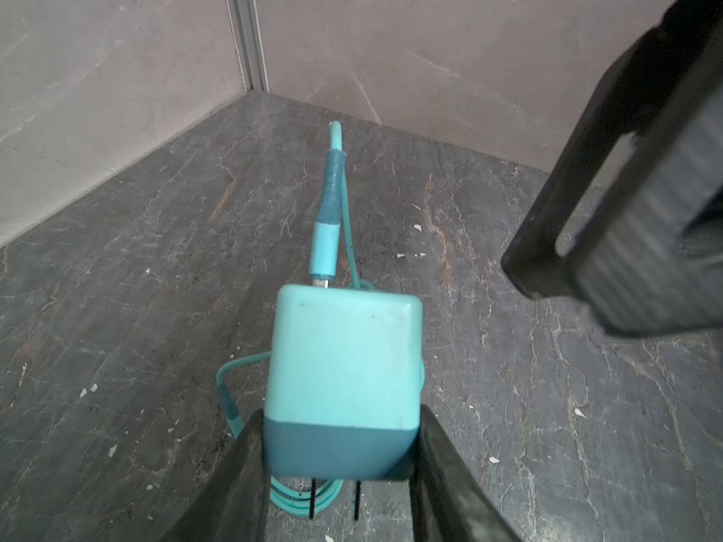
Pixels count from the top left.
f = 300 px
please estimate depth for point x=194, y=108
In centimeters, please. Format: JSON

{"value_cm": 48.0}

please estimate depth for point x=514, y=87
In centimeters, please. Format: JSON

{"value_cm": 42.9}

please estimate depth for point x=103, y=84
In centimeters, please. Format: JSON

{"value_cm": 35.4}

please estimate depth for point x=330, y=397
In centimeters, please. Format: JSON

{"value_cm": 7.8}

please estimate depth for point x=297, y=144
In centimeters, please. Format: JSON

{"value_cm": 43.9}

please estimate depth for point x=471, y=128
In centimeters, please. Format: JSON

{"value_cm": 48.9}

